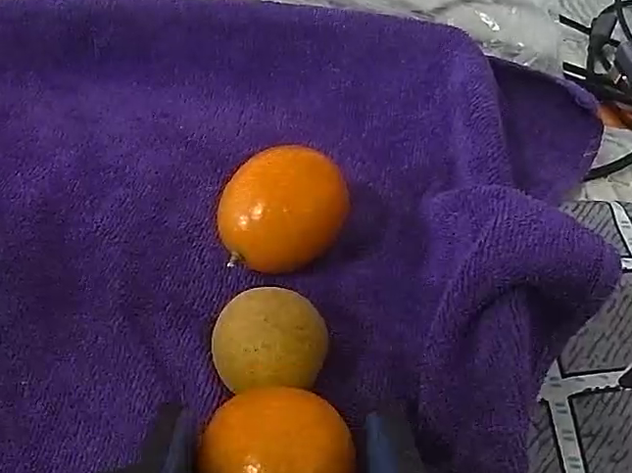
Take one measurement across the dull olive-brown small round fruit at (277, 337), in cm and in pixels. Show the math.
True span ≈ 2.5 cm
Opposite edges: (212, 342), (327, 334)
Apparent span = √((327 − 212)² + (342 − 334)²) = 115 px
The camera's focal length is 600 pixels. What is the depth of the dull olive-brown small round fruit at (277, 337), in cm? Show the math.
Distance = focal length × true span / apparent span = 600 × 2.5 / 115 = 13.0 cm
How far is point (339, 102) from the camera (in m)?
0.201
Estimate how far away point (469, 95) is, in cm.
17.5
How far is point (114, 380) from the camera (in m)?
0.142
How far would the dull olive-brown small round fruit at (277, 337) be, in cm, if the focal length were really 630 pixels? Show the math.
Distance = focal length × true span / apparent span = 630 × 2.5 / 115 = 13.7 cm
